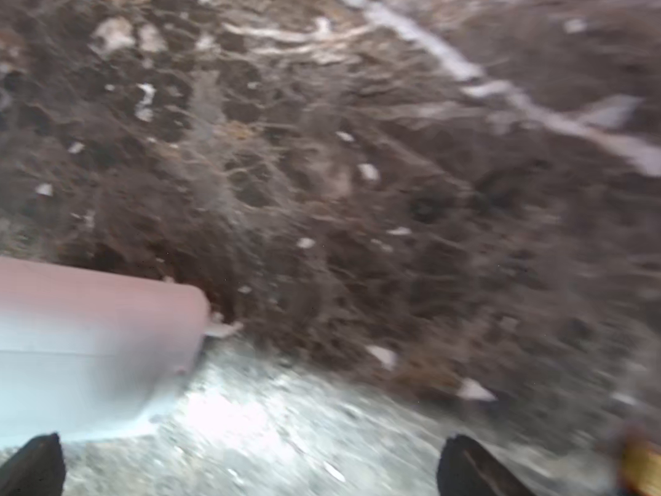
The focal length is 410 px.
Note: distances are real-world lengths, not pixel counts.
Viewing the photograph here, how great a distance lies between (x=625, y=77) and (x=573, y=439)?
97 millimetres

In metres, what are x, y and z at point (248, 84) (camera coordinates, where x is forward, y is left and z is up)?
(0.133, 0.028, 0.051)

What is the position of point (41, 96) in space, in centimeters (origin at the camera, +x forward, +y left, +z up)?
(13.4, 10.8, 5.3)

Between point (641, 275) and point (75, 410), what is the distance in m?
0.158

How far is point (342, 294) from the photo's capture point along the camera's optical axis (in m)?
0.138

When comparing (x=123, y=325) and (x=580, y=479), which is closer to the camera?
(x=123, y=325)

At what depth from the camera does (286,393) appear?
142mm

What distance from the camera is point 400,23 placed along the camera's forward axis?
0.130 metres

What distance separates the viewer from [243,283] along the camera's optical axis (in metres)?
0.139

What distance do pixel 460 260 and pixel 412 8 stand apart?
73 mm

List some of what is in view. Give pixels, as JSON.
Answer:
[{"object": "orange band", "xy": [644, 468]}]

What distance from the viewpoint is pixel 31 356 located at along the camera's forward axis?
0.279 ft

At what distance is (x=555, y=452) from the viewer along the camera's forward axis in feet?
0.461

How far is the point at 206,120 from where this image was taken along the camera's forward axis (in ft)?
0.440

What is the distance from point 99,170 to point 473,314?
0.133 metres

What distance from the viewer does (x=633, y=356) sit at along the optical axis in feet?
0.451

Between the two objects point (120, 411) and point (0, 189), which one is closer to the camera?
point (120, 411)
